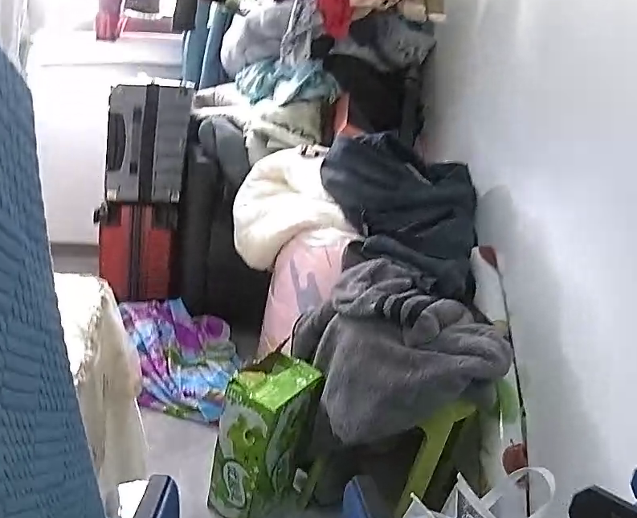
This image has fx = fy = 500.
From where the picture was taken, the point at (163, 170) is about 1474 millimetres away.
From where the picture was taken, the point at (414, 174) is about 1159 millimetres away.
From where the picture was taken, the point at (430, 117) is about 1573 millimetres away.
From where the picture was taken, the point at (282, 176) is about 1317 millimetres away.
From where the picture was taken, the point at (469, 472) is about 958 millimetres away.
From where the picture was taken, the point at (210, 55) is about 1719 millimetres away.
